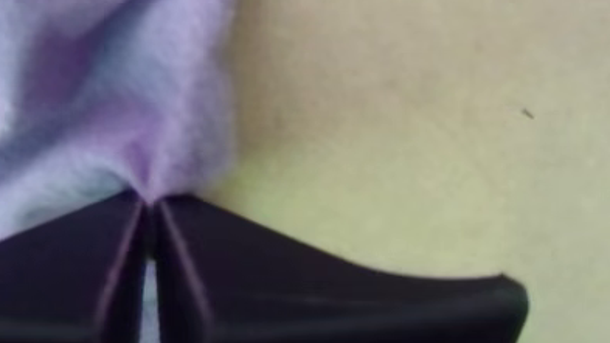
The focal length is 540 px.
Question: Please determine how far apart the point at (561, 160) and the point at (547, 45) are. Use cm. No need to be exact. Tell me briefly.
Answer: Straight line: 3 centimeters.

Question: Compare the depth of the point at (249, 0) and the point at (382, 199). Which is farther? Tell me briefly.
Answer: The point at (382, 199) is farther.

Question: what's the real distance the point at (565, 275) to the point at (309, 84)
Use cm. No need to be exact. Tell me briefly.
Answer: Best guess: 10 centimeters.

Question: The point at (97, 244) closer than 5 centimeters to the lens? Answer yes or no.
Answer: no

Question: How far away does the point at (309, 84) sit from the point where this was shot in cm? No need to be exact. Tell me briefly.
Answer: Close to 11 centimeters.

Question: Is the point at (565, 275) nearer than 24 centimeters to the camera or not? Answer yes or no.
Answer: yes

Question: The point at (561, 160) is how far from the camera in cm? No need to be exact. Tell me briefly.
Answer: The point at (561, 160) sits about 12 centimeters away.

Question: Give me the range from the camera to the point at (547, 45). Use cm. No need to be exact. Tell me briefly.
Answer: That's 11 centimeters.

